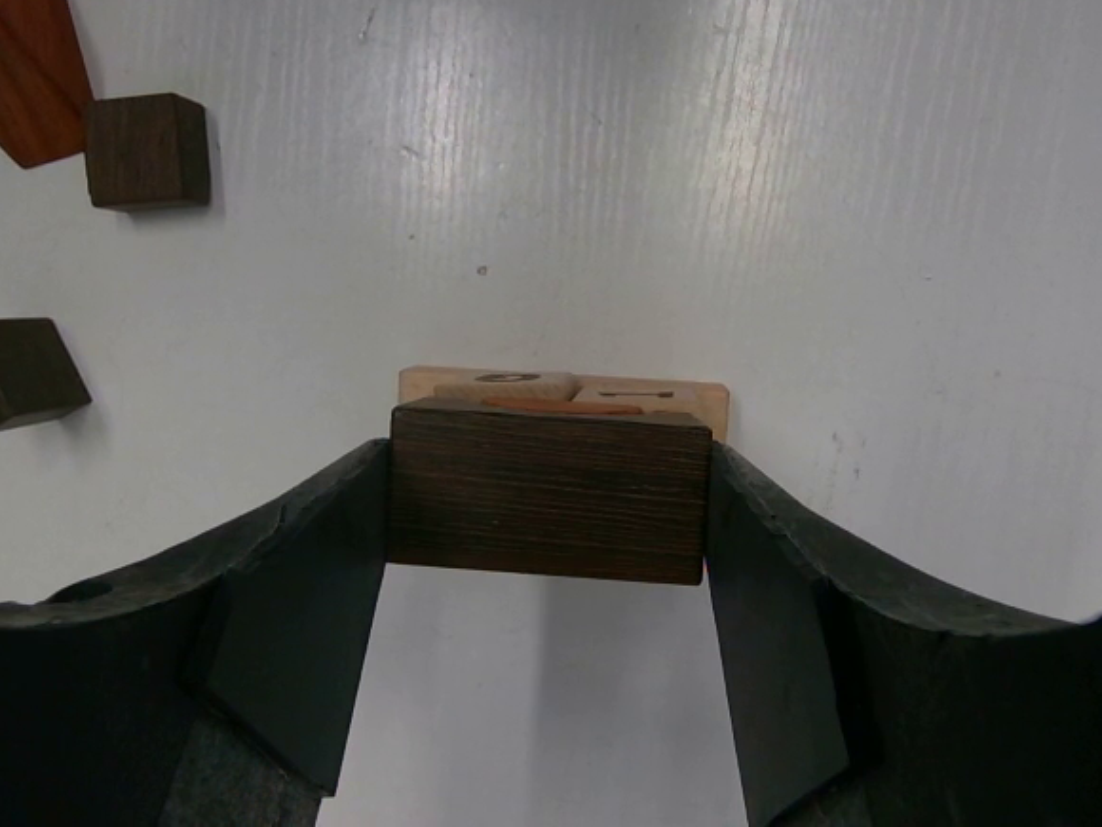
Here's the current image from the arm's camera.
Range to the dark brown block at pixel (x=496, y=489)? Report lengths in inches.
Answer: The z-distance from the camera to the dark brown block at pixel (x=496, y=489) is 5.4in.
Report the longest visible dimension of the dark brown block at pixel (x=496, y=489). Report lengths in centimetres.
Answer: In real life, the dark brown block at pixel (x=496, y=489) is about 5.8cm long.
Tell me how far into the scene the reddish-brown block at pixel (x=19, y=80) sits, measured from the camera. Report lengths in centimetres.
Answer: The reddish-brown block at pixel (x=19, y=80) appears at a camera distance of 20.6cm.
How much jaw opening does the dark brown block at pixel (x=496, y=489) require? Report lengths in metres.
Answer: Measured across, the dark brown block at pixel (x=496, y=489) comes to 0.029m.
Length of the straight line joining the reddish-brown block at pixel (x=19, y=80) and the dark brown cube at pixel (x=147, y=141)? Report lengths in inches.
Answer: The 3D distance between the reddish-brown block at pixel (x=19, y=80) and the dark brown cube at pixel (x=147, y=141) comes to 1.5in.
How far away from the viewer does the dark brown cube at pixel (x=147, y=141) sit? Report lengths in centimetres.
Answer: The distance between the lens and the dark brown cube at pixel (x=147, y=141) is 20.7cm.
